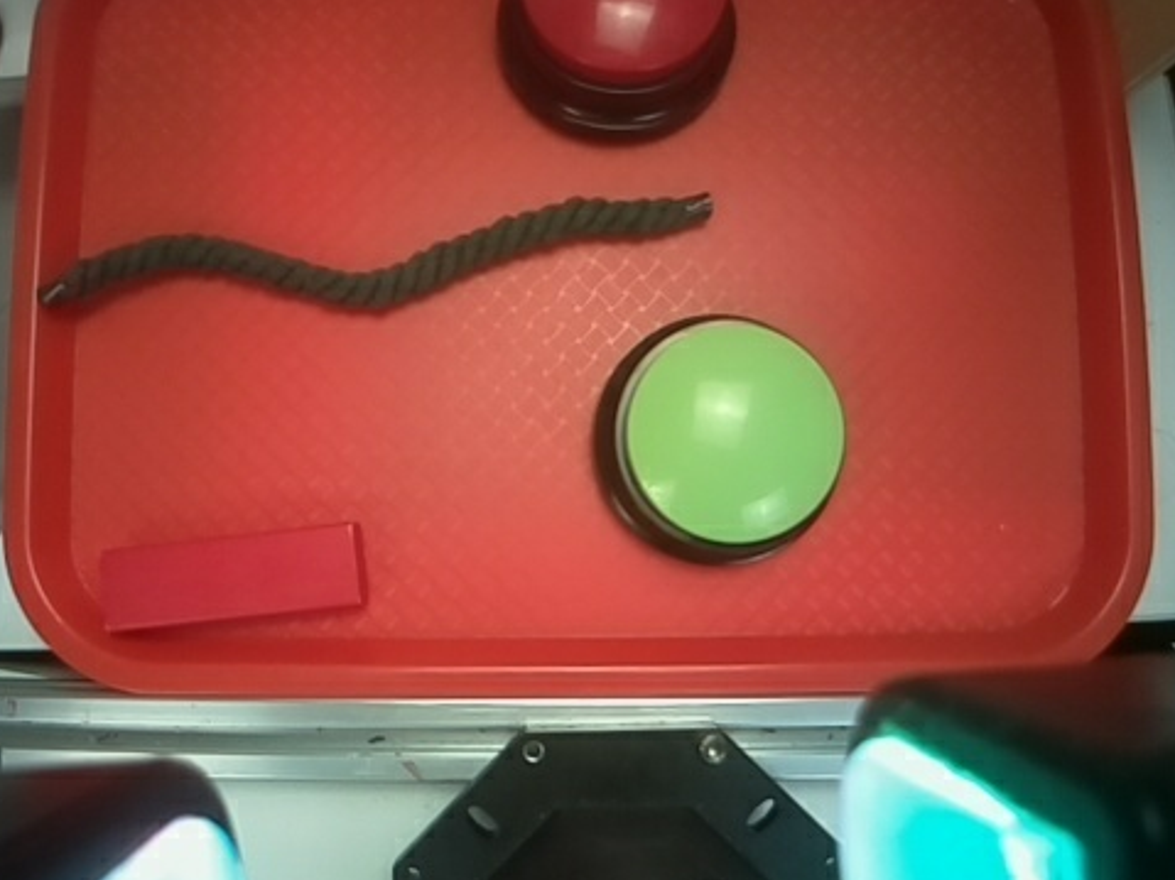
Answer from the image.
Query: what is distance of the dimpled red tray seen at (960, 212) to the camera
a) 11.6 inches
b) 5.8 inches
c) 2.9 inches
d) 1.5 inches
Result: a)
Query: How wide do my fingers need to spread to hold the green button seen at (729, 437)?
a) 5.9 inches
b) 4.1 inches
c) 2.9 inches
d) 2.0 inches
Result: c)
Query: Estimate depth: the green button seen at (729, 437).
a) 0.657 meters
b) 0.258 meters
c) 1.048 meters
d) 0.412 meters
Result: b)
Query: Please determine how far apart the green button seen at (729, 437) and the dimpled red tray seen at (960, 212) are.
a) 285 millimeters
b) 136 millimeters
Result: b)
